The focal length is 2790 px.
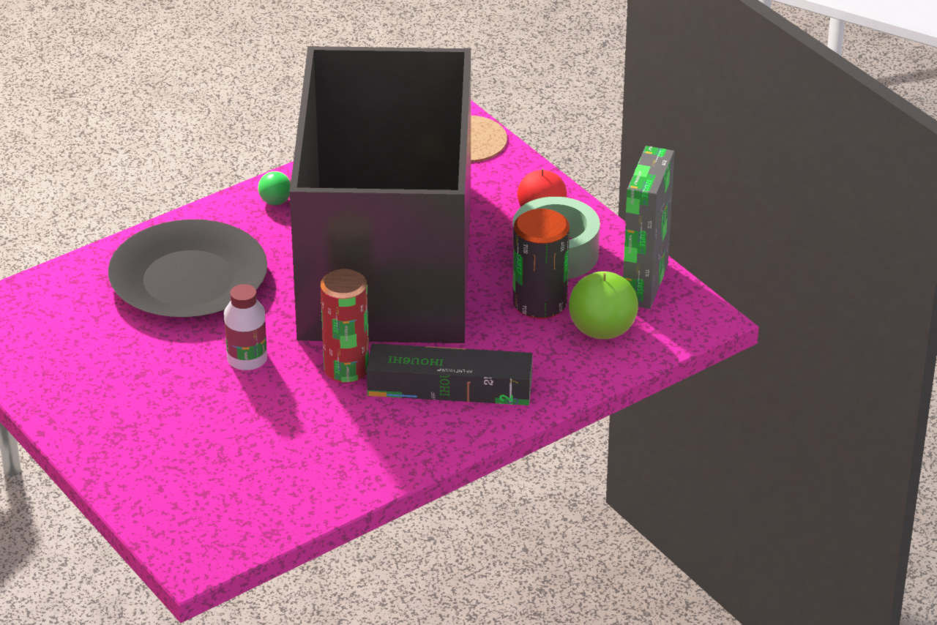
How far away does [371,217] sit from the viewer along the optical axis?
320.5 centimetres

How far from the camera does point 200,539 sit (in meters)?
3.057

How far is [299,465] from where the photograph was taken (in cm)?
315.1

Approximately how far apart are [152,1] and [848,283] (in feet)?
7.549

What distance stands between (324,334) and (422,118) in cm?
37.7

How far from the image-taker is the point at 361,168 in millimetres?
3523

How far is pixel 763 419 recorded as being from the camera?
3.963 m

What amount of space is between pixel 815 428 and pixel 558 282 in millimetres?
680

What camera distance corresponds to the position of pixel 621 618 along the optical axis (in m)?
4.237

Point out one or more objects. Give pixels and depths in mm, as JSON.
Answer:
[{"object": "box", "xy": [449, 374], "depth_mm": 3213}]

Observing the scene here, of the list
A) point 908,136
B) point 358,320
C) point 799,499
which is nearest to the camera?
point 358,320

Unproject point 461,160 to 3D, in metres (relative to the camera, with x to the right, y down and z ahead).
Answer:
(-0.008, -0.176, 3.232)

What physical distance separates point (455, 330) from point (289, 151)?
1.931m

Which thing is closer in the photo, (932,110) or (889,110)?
(889,110)

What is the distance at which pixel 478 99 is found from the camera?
17.439 feet

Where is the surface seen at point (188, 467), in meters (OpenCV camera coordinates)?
(-0.316, 0.174, 3.148)

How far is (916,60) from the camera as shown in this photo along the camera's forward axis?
213.46 inches

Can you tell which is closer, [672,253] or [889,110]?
[889,110]
